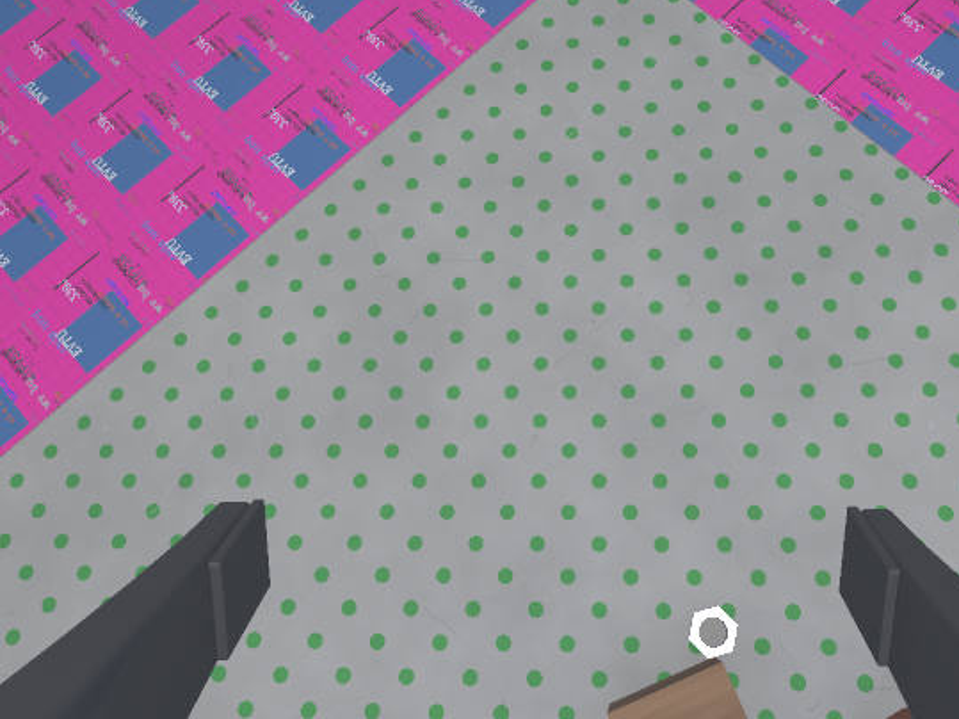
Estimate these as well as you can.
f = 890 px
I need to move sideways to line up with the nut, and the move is 7.2 cm to the right.
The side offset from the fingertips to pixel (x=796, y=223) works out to 12.3 cm to the right.
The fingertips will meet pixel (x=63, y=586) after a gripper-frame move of 23.9 cm to the left, 16.3 cm down and 24.7 cm forward.
